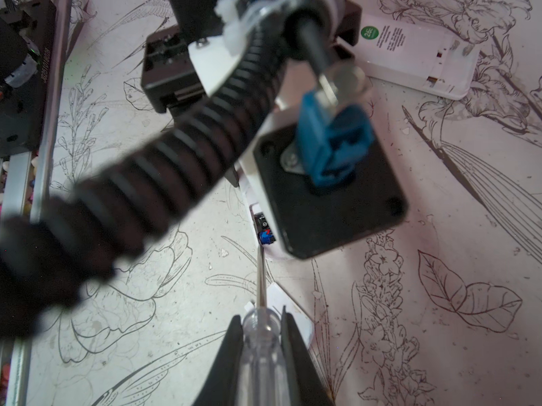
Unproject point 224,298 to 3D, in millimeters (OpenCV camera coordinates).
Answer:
(-35, 66, 170)

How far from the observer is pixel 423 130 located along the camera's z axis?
0.656 ft

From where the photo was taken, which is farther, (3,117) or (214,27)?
(3,117)

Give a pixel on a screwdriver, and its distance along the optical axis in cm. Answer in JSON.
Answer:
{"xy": [263, 344], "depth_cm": 7.8}

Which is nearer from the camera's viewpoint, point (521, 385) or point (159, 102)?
point (159, 102)

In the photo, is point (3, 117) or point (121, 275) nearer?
point (121, 275)

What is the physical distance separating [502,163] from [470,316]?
115 millimetres

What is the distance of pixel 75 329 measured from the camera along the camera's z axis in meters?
0.169

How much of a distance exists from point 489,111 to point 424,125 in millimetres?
55

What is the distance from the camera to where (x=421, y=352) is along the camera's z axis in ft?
0.511

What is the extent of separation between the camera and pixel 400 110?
0.678 ft

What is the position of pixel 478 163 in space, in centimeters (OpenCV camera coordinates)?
(16.4, -3.0, 18.9)

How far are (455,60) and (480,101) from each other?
40 mm

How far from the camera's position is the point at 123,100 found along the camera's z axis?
22.6cm

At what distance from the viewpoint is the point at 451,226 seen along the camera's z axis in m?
0.177

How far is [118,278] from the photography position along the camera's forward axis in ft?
0.582

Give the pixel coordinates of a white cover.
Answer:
[292, 310]

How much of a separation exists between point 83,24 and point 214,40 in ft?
0.988

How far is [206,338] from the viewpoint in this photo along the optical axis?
0.163 m
